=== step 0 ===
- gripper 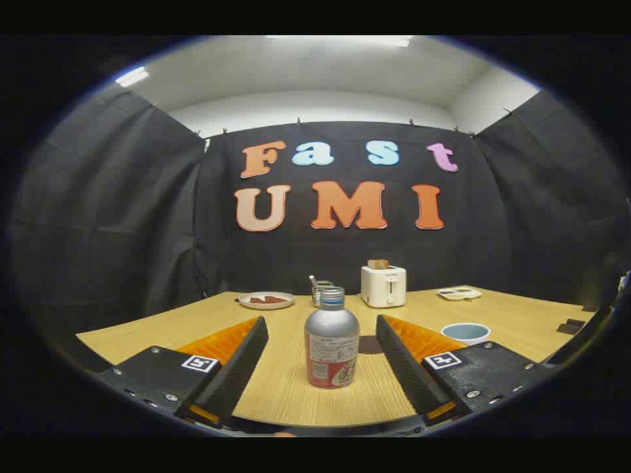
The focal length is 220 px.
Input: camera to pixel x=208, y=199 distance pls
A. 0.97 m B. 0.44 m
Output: A
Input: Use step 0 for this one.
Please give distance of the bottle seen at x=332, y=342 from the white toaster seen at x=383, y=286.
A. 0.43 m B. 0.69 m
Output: A
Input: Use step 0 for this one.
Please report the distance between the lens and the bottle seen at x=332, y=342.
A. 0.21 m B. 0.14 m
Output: A
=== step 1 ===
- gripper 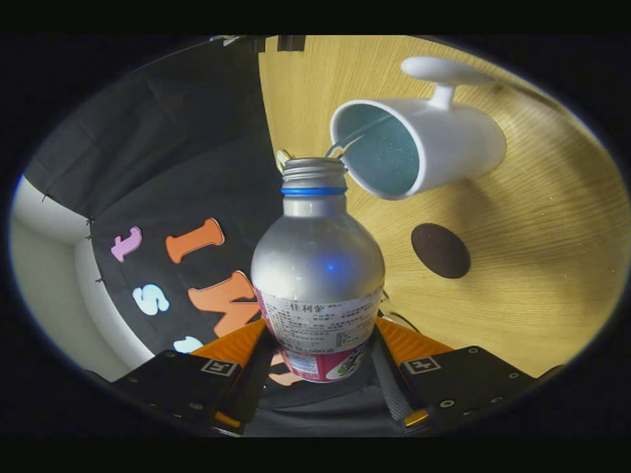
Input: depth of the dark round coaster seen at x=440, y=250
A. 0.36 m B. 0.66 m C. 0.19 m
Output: C
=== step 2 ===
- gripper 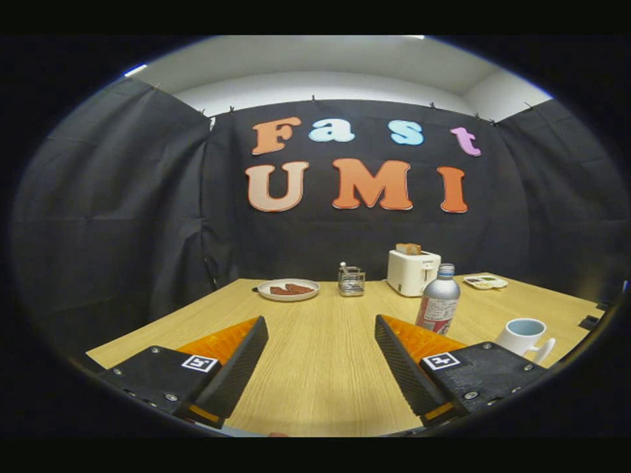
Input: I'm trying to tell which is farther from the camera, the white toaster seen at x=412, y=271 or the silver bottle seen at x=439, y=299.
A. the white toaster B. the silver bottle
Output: A
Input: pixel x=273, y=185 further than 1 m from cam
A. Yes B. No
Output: B
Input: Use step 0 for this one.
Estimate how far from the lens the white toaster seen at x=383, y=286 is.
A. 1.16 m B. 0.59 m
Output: B
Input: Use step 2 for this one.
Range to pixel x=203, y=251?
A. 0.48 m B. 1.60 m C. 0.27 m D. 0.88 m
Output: D
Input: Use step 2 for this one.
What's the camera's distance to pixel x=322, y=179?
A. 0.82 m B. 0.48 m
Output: A
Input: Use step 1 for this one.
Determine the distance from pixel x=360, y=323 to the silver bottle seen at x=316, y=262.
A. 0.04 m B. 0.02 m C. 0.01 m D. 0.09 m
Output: A
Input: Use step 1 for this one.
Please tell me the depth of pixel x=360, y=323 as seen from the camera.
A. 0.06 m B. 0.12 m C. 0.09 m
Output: C
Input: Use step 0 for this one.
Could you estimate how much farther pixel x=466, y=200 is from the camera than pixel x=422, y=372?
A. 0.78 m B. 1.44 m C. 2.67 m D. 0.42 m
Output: A
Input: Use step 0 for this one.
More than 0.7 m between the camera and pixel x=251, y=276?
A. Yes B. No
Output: A
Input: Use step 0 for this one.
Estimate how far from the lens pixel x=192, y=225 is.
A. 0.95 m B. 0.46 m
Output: A
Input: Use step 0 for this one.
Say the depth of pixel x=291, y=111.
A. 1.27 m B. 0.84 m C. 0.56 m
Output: A
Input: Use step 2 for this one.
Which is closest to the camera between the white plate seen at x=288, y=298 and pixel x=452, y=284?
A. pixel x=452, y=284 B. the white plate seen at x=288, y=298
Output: A
